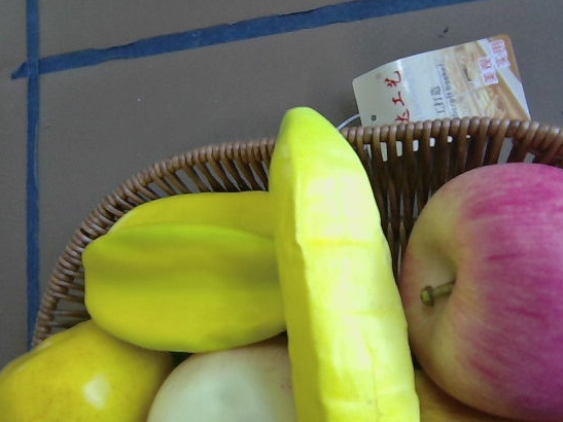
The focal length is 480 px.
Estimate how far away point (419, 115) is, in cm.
21.3
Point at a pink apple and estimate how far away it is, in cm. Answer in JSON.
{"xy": [535, 335], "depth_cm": 12.6}
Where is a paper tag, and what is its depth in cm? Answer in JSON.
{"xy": [470, 79], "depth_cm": 21.3}
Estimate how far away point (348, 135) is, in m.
0.19
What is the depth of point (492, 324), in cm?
13.1
